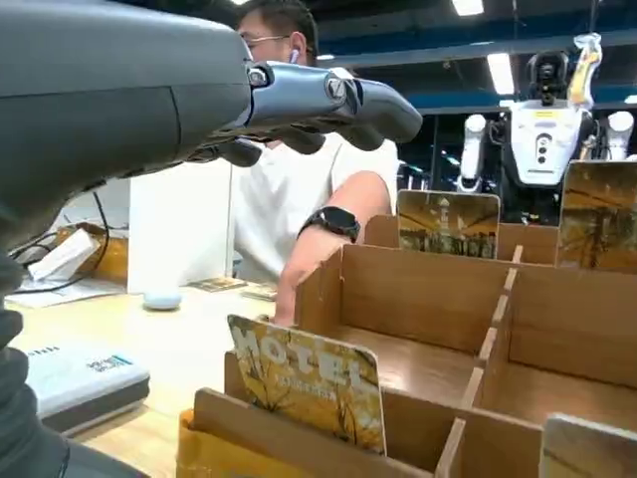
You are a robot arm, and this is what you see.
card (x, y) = (307, 378)
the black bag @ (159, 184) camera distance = No black bag in view
